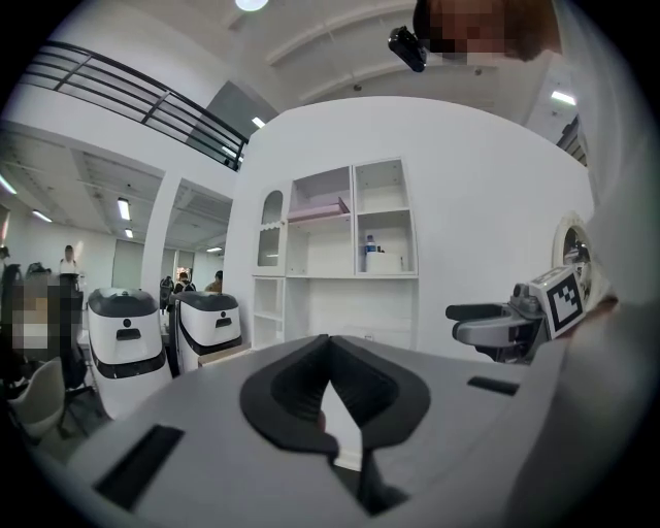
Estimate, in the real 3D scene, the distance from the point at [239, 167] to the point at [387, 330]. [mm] 3048 mm
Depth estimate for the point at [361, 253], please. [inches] 31.8 in
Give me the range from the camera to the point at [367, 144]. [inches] 42.5 in
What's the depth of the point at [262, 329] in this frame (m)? 1.005 m
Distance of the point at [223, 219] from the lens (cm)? 297.8 cm
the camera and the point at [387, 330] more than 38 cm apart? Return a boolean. true
